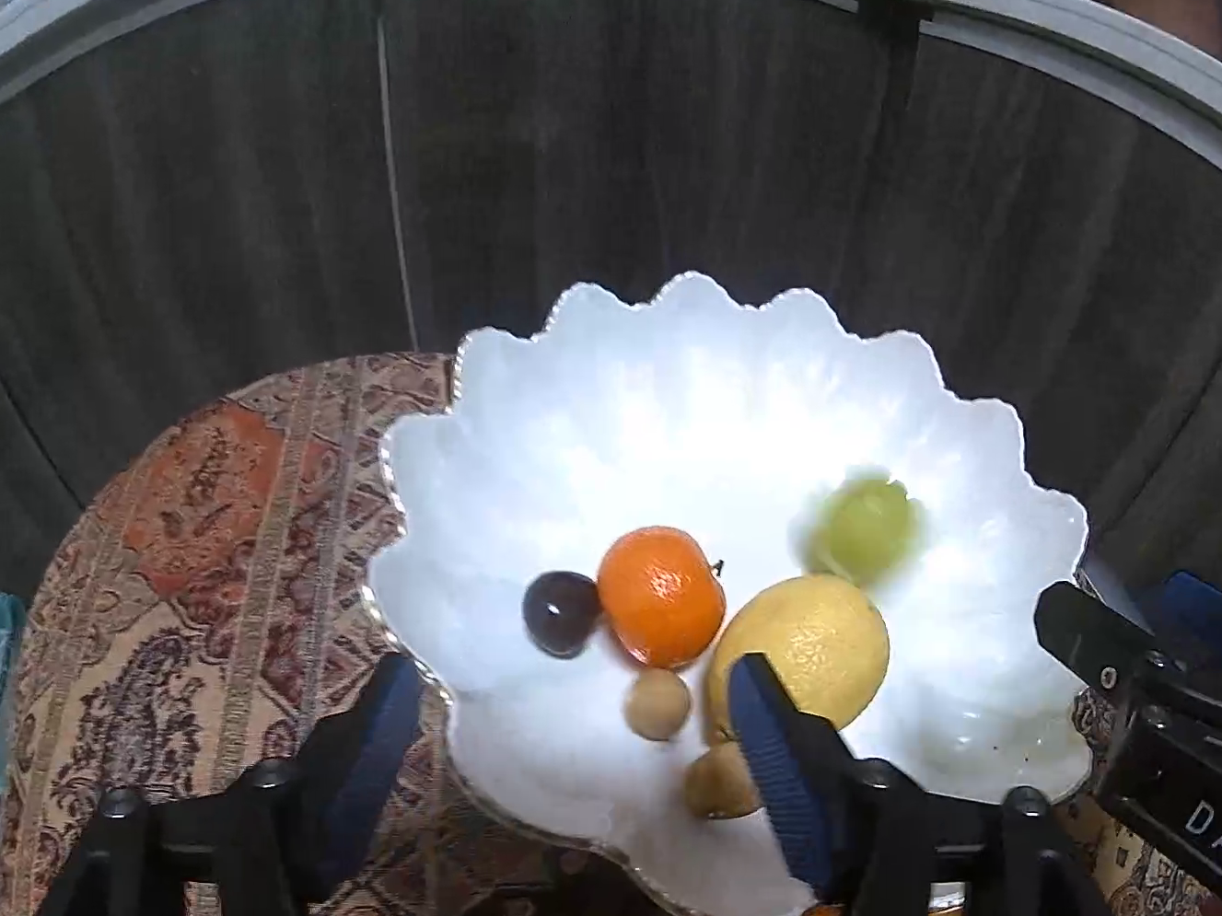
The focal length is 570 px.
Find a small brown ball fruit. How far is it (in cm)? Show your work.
Pixel: (659, 702)
Endpoints: (640, 736), (675, 674)
Apparent size = sqrt((675 - 640)**2 + (736 - 674)**2) = 71 px
Actual size ~ 2.3 cm
Distance = focal length * actual size / apparent size = 570 * 2.3 / 71 = 18.5 cm
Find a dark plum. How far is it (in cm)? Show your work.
Pixel: (561, 613)
Endpoints: (561, 571), (561, 659)
Apparent size = 659 - 571 = 88 px
Actual size ~ 3.1 cm
Distance = focal length * actual size / apparent size = 570 * 3.1 / 88 = 20.1 cm
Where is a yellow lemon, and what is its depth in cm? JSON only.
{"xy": [805, 648], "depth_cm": 15.2}
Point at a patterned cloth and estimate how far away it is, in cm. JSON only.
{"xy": [212, 553], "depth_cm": 22.9}
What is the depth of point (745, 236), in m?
0.469
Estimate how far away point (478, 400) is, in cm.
22.3
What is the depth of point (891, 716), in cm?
18.5
